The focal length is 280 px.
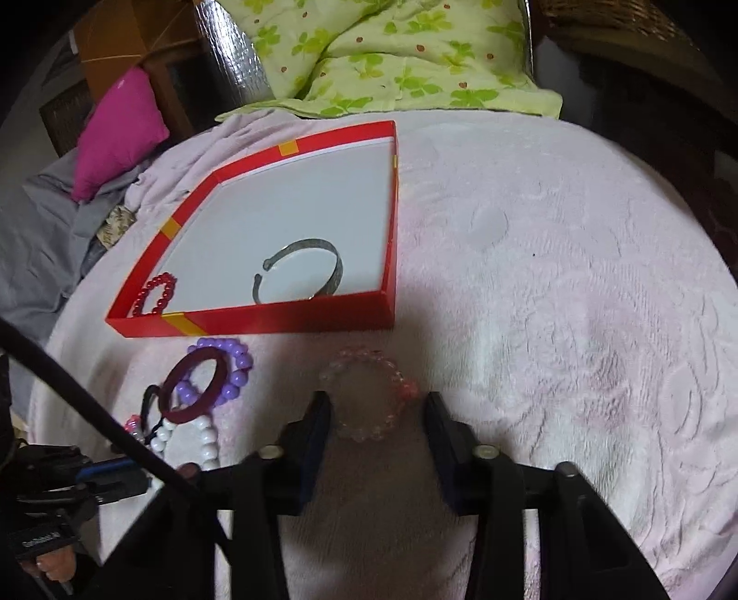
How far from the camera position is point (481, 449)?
0.079 meters

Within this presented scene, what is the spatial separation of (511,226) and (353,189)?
0.137m

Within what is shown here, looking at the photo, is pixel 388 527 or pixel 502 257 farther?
pixel 502 257

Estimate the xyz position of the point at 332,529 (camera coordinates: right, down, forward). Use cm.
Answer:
(-1.8, 8.8, 9.8)

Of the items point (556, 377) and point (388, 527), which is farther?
point (556, 377)

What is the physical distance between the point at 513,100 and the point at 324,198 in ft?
1.443

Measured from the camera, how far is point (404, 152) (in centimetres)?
27.5

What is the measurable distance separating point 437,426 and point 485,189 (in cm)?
20.5

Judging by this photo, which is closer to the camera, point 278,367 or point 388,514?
point 388,514

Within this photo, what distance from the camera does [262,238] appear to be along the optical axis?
21.6cm

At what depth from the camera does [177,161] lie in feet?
1.362

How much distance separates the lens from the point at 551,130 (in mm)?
304

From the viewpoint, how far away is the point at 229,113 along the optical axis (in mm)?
499

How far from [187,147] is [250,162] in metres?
0.329

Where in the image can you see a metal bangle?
(300,273)

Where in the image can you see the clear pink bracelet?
(369, 393)

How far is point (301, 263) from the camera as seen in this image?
7.31 inches

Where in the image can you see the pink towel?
(577, 286)

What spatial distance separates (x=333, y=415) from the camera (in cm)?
12.7

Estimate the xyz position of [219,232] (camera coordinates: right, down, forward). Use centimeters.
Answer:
(-15.6, -9.3, 24.5)
